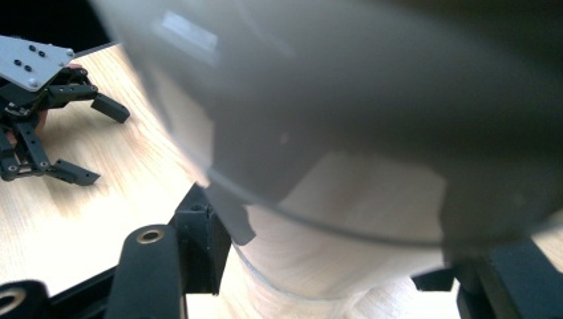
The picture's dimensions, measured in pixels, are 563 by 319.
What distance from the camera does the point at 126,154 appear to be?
33.4cm

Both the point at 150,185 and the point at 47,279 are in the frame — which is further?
the point at 150,185

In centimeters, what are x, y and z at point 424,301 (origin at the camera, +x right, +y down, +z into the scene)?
(12.8, 12.5, 25.5)

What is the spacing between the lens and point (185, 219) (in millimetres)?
75

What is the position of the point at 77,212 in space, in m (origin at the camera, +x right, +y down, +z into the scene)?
(-0.204, 0.052, 0.288)

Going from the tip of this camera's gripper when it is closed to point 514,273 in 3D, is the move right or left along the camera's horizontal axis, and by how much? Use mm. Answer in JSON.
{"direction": "right", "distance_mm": 37}

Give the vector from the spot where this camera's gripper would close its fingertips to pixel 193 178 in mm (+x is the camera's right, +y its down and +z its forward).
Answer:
(-105, 12, 206)

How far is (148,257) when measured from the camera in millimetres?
61

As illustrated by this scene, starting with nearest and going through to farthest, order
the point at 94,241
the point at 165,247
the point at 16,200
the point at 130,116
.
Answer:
the point at 165,247 < the point at 94,241 < the point at 16,200 < the point at 130,116

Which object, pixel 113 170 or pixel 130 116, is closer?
pixel 113 170

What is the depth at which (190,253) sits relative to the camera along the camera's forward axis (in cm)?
7.5

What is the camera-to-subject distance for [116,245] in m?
0.270

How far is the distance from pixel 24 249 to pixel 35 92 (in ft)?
0.475

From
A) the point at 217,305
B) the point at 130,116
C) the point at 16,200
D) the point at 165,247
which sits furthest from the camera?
the point at 130,116

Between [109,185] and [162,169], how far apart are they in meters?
0.056

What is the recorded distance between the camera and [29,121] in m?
0.274

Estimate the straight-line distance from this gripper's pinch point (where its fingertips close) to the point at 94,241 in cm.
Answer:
25.4

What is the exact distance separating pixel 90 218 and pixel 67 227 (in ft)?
0.070

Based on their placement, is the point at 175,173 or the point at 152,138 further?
the point at 152,138

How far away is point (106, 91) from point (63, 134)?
8.5 centimetres

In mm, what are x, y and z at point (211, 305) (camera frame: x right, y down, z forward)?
(-58, 123, 244)

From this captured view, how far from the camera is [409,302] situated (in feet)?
0.831

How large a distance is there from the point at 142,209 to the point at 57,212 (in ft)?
0.272

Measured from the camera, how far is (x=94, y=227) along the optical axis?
0.279m

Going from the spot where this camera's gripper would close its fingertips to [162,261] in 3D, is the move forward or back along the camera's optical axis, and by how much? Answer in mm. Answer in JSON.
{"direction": "back", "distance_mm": 52}

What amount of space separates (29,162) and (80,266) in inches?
4.24

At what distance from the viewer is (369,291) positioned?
0.843 feet
